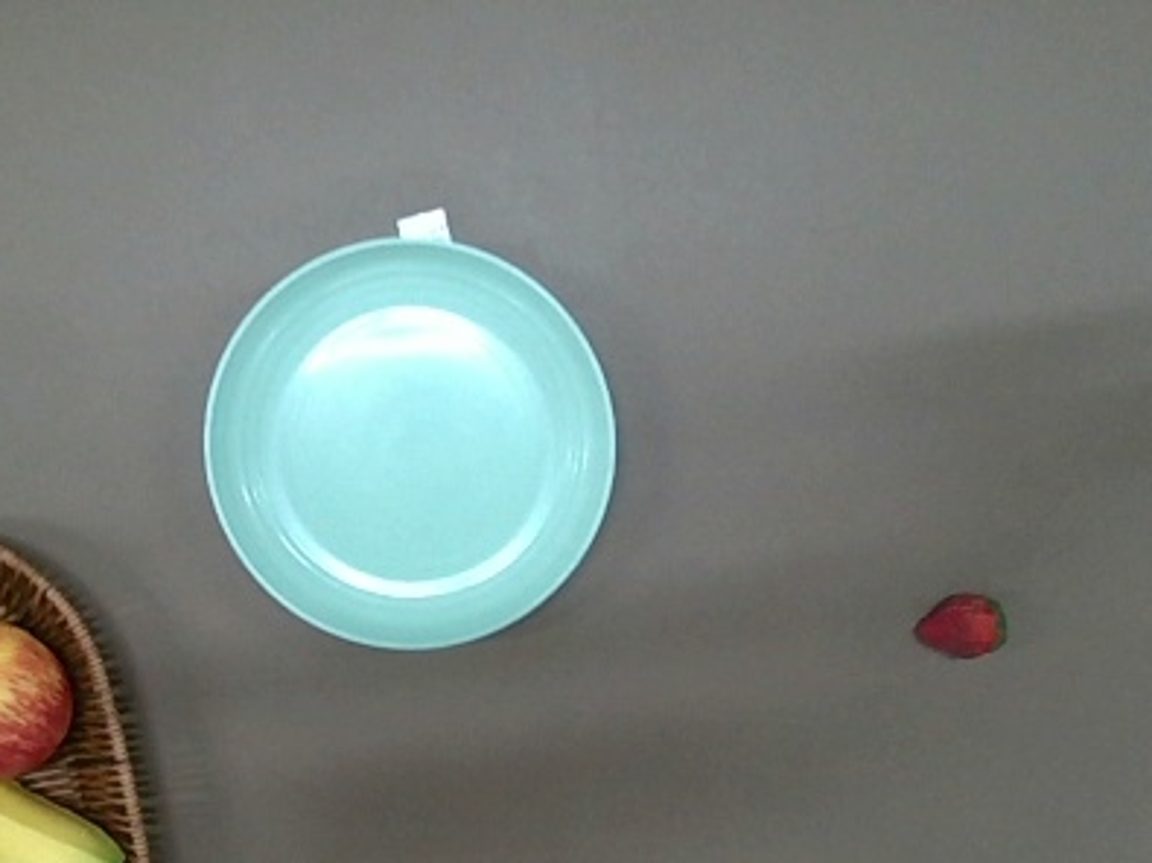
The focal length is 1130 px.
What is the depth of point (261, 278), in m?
0.562
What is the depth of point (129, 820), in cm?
57.3
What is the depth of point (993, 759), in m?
0.573
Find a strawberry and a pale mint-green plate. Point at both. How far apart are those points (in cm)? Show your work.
Strawberry: pixel (963, 628), depth ~ 54.9 cm
Pale mint-green plate: pixel (412, 427), depth ~ 56.1 cm
Offset in the image plane ~ 28.7 cm
Depth offset = 56.1 - 54.9 = 1.2 cm
Straight-line distance = sqrt(offset in the image plane**2 + depth offset**2) = sqrt(28.7**2 + 1.2**2) = 28.7 cm
